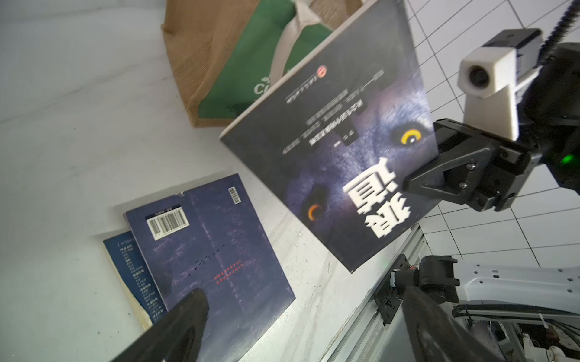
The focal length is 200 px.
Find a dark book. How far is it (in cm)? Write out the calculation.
Position in the image: (333, 138)
Opposite edges: (286, 205), (422, 84)
Apparent size = sqrt((422 - 286)**2 + (205 - 84)**2) = 182 px
Physical size ~ 13.5 cm
Distance from the camera = focal length * physical size / apparent size = 200 * 13.5 / 182 = 14.8 cm
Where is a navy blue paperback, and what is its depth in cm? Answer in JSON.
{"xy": [121, 246], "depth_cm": 22.0}
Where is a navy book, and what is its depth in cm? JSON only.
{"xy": [198, 231], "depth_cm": 26.5}
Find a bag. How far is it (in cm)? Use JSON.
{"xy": [230, 42], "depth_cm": 21.8}
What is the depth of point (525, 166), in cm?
18.2
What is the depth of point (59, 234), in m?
0.203
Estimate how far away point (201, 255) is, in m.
0.258
